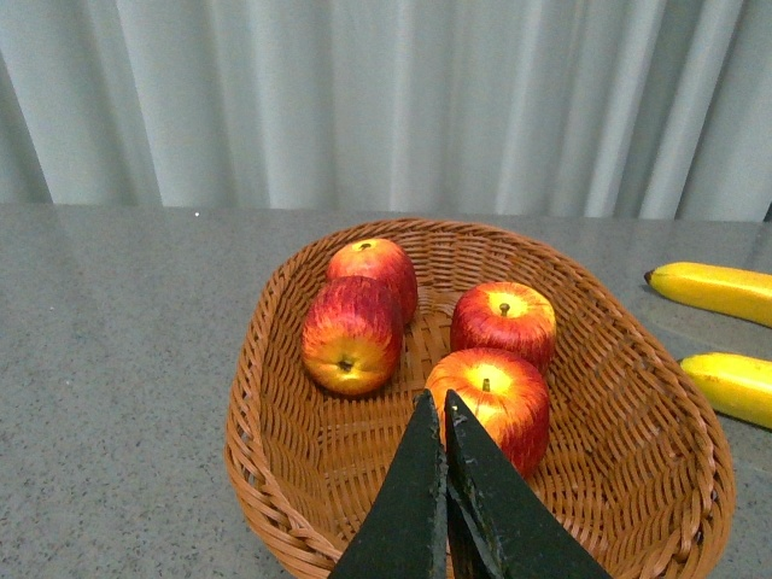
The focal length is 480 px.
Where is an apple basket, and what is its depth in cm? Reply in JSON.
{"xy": [633, 475], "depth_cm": 24.2}
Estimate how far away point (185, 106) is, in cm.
58.6
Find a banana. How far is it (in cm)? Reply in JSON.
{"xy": [725, 290], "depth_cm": 41.8}
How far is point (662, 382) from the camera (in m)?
0.255
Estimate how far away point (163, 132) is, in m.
0.587
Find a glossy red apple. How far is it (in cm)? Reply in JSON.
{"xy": [499, 314], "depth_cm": 30.3}
